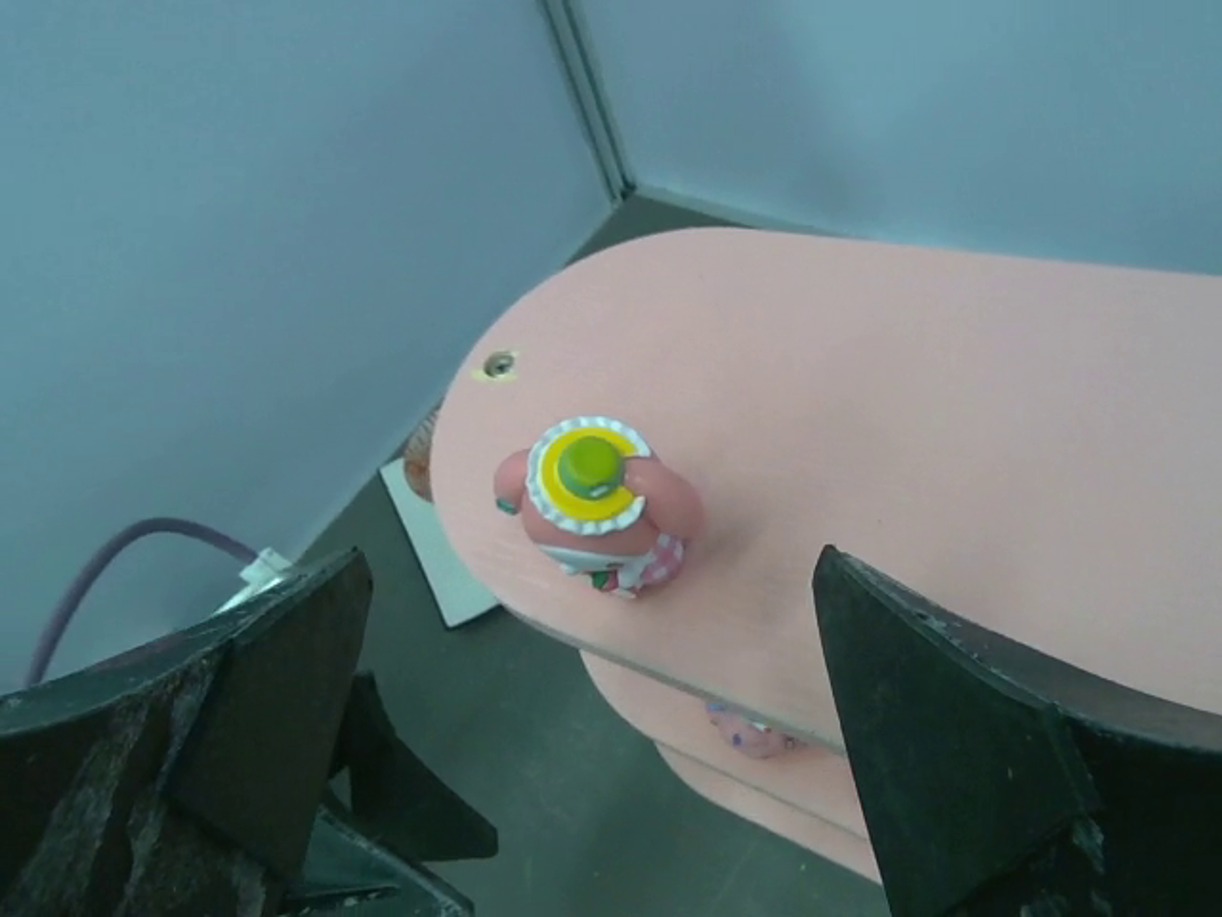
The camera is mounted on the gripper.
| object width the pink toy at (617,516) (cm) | 3.8 |
